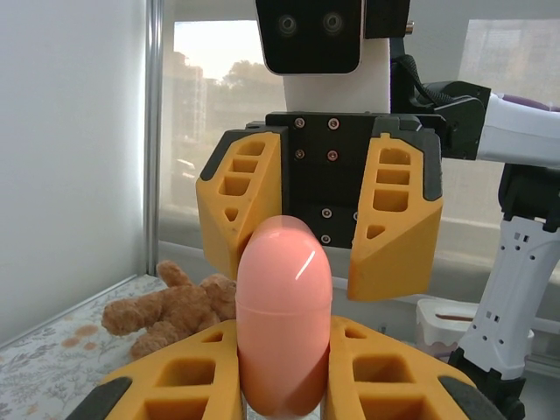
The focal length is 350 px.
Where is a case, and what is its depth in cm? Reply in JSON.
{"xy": [285, 333], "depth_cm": 6.7}
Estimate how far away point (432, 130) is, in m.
0.14
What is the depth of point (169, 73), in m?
0.89
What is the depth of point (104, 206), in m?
0.84
